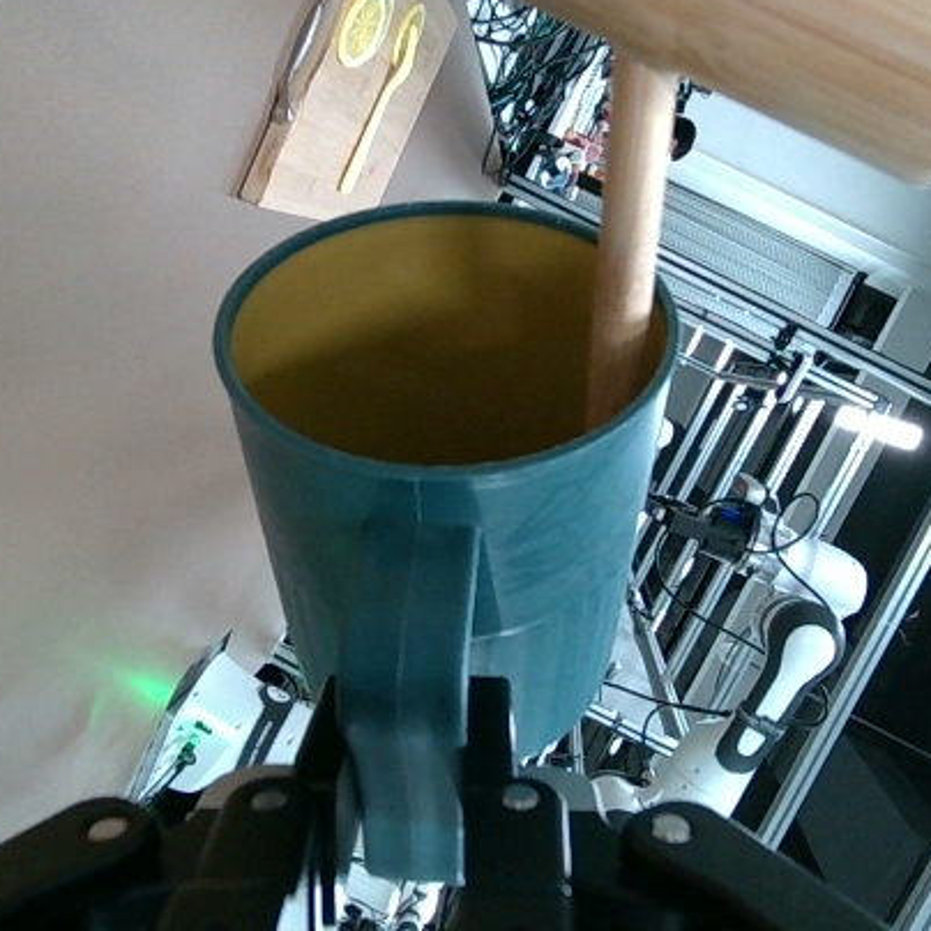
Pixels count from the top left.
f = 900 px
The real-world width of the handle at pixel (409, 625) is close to 0.7 inches.
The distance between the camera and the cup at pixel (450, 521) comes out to 5.1 inches.
